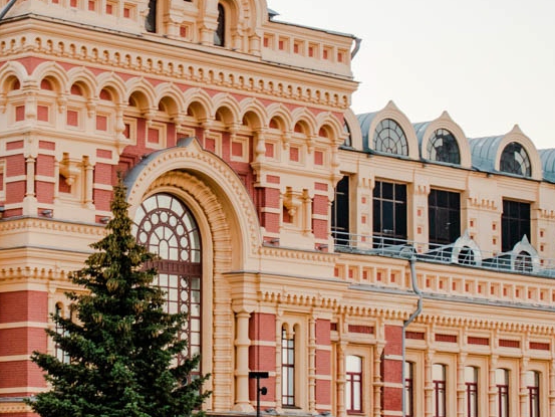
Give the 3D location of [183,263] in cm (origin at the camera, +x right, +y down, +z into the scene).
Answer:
(-255, 149, 5735)

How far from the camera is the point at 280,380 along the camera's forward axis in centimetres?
5905

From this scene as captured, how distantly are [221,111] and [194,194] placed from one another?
7.80ft

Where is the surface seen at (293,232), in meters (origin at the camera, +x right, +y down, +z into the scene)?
(0.45, 0.67, 59.58)

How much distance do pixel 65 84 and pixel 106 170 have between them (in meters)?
2.70

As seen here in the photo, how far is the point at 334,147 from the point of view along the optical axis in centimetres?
6095

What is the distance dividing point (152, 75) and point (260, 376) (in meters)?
9.49

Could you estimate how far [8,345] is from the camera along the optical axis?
175 ft

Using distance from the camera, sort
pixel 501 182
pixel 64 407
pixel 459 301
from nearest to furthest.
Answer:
1. pixel 64 407
2. pixel 459 301
3. pixel 501 182

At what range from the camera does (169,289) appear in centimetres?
5678

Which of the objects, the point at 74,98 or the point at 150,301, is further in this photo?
the point at 74,98

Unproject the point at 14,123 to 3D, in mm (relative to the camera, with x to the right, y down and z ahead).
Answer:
(-6633, -2151, 53230)

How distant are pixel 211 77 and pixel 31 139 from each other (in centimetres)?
634

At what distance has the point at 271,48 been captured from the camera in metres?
59.2

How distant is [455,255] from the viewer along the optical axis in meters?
72.4

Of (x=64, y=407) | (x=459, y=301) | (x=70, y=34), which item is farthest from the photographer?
(x=459, y=301)

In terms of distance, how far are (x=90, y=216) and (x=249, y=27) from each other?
7760 millimetres

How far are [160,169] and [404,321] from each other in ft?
40.2

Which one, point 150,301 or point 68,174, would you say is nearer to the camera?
point 150,301

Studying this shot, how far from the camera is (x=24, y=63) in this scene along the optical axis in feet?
173

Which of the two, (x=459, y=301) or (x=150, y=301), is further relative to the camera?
(x=459, y=301)

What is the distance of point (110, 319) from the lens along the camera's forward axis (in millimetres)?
42592

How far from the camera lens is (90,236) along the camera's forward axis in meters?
54.0
